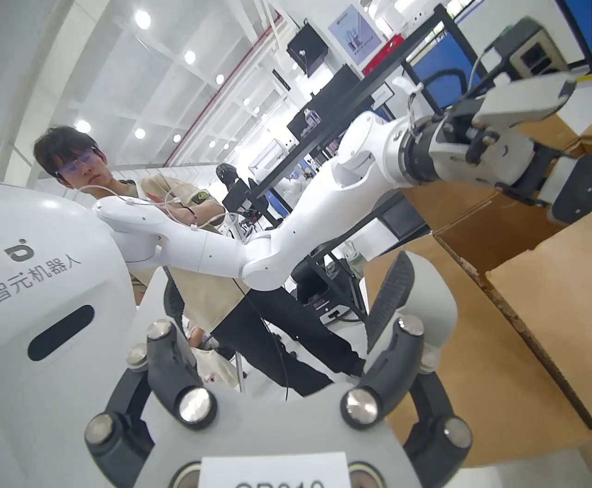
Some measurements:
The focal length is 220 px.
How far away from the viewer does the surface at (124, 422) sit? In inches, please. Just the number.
2.4

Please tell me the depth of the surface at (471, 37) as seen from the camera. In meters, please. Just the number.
2.304

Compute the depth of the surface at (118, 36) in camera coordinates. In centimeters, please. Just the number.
297.0

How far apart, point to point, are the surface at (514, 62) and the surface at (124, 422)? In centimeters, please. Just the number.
33.4

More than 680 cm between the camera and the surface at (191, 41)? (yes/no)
no

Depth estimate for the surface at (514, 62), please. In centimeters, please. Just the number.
16.7

